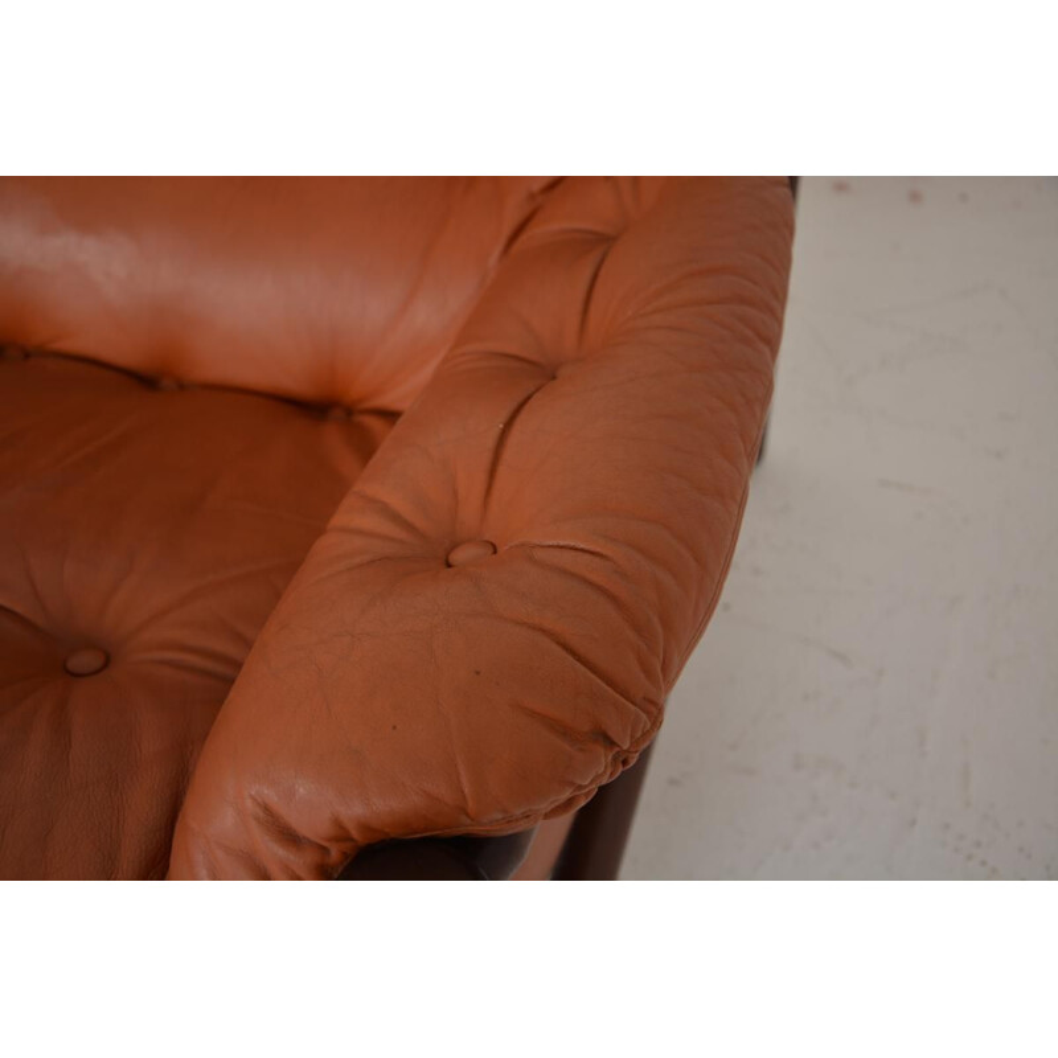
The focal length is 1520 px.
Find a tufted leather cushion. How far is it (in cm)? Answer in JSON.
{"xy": [515, 545], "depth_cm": 94.2}
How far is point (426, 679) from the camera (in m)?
0.876
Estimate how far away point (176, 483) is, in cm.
121.3
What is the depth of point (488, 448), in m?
1.024
